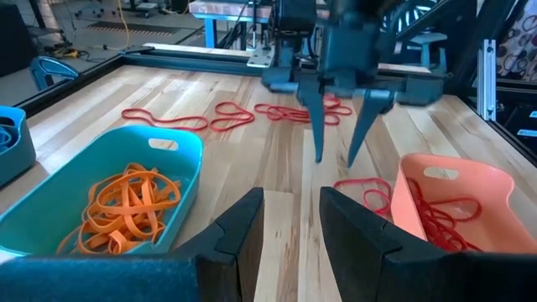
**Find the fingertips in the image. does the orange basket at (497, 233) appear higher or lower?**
lower

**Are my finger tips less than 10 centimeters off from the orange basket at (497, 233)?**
no

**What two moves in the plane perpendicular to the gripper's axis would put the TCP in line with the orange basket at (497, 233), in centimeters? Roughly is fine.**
20 centimeters to the right, 10 centimeters down

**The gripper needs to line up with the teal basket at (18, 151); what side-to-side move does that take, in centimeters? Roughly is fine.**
28 centimeters to the left

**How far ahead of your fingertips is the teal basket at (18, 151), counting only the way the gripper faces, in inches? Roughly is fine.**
roughly 7 inches

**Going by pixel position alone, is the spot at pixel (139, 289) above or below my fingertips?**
below

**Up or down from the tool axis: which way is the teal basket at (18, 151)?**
down

